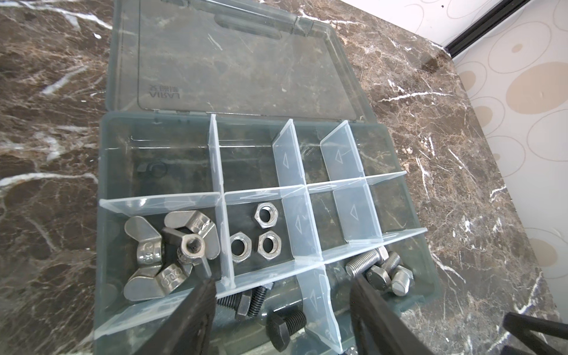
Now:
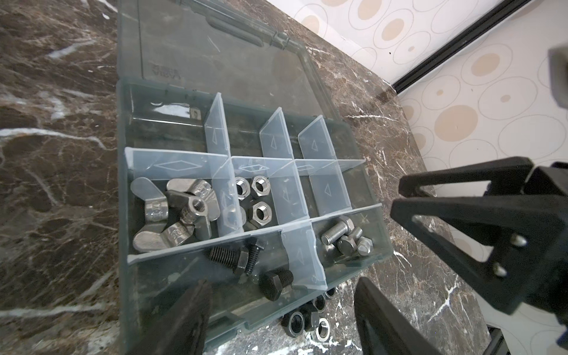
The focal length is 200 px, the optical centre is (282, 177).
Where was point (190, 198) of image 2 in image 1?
[184, 238]
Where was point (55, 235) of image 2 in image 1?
[54, 282]
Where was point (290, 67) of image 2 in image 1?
[307, 51]
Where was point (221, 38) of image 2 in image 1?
[224, 32]
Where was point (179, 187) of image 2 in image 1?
[177, 222]
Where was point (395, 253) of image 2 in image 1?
[443, 268]
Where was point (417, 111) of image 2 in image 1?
[481, 78]
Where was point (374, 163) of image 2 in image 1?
[417, 155]
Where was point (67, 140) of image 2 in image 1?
[63, 181]
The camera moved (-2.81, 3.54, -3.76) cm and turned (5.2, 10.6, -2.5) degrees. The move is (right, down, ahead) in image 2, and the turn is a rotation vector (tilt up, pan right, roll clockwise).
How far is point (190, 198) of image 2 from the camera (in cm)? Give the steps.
Same point in image 1: (184, 238)
Lens distortion: small
Without the rotation = (184, 238) rotated by (-5.2, -10.6, 2.5) degrees = (125, 262)
Disparity in x = 125 - 190 = -65 px
Pixels from centre = 125 - 282 = -157 px
Depth = (focal length * move right - pixels from centre * move ahead) / disparity = (200 * (-2.81) - (-157) * (-3.76)) / (-65) = (-562 - 590.32) / (-65) = -1152.32 / (-65) = 17.7 cm
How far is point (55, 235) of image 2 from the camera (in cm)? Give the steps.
Same point in image 1: (54, 282)
Lens distortion: small, but non-square pixels can throw off triangulation
Depth by eye ≈ 14.1 cm
